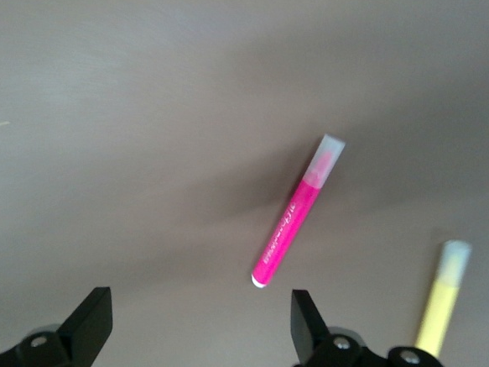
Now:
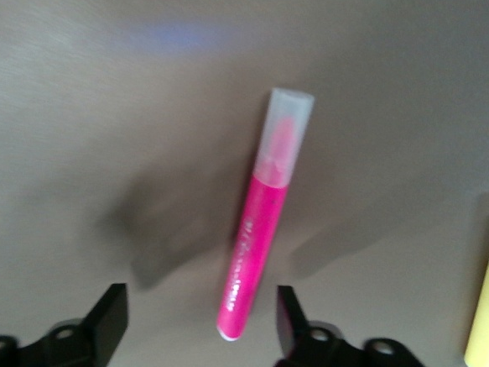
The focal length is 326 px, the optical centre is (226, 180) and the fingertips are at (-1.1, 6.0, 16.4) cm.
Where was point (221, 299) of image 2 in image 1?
[261, 254]
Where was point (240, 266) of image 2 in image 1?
[280, 233]
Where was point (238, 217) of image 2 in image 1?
[287, 201]
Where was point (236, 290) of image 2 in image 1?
[272, 249]
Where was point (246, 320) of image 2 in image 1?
[273, 273]
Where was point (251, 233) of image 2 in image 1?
[292, 213]
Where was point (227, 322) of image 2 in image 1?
[261, 271]
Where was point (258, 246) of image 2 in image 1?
[295, 221]
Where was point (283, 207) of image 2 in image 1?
[315, 200]
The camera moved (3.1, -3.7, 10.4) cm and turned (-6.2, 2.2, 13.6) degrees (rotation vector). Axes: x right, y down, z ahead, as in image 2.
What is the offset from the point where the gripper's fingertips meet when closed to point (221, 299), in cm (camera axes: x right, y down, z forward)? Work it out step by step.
Match in image 1: (261, 254)
Lens distortion: small
With the camera's turn undone = (261, 254) rotated by (6.2, -2.2, -13.6) degrees = (260, 209)
Parallax in y = 209 − 299 = -90 px
Pixels from centre = 209 − 180 = 29 px
Depth = (focal length × move down − pixels from centre × move ahead) ÷ parallax = (326 × (-3.7) − 29 × 10.4) ÷ (-90) = (-1206.2 − 301.6) ÷ (-90) = -1507.8 ÷ (-90) = 16.8 cm
Right of the camera = (x − centre x) × depth ÷ focal length = (221 − 226) × 16.8 ÷ 326 = -0.3 cm
Down from the camera = (y − centre y) × depth ÷ focal length = (299 − 180) × 16.8 ÷ 326 = 6.1 cm
From the fingertips = (right, down, depth) − fingertips = (-0.3, 6.1, 16.8) − (-1.1, 6.0, 16.4) = (0.8, 0.1, 0.4) cm
Between the fingers? yes
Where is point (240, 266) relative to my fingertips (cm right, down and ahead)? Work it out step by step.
Match in image 1: (280, 233)
Lens distortion: small
With the camera's turn undone = (280, 233) rotated by (6.2, -2.2, -13.6) degrees = (273, 185)
Parallax in y = 185 − 266 = -81 px
Pixels from centre = 185 − 180 = 5 px
Depth = (focal length × move down − pixels from centre × move ahead) ÷ parallax = (326 × (-3.7) − 5 × 10.4) ÷ (-81) = (-1206.2 − 52) ÷ (-81) = -1258.2 ÷ (-81) = 15.5 cm
Right of the camera = (x − centre x) × depth ÷ focal length = (240 − 226) × 15.5 ÷ 326 = 0.7 cm
Down from the camera = (y − centre y) × depth ÷ focal length = (266 − 180) × 15.5 ÷ 326 = 4.1 cm
From the fingertips = (right, down, depth) − fingertips = (0.7, 4.1, 15.5) − (-1.1, 6.0, 16.4) = (1.8, -1.9, -0.9) cm
Between the fingers? no
